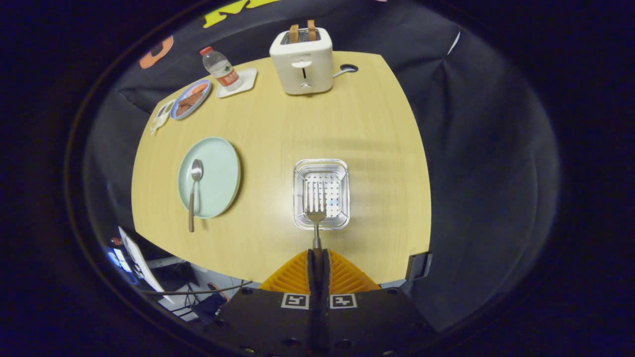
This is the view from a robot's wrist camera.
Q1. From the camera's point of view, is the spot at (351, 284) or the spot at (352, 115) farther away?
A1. The spot at (352, 115)

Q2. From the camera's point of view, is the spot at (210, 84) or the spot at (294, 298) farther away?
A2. The spot at (210, 84)

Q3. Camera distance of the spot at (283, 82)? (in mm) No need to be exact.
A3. 287 millimeters

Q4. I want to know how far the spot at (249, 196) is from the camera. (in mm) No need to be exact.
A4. 314 millimeters

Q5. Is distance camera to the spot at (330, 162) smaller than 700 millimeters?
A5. Yep

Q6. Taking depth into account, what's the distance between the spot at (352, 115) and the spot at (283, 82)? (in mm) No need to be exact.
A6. 189 millimeters

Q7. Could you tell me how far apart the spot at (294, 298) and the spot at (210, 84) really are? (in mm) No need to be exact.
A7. 681 millimeters

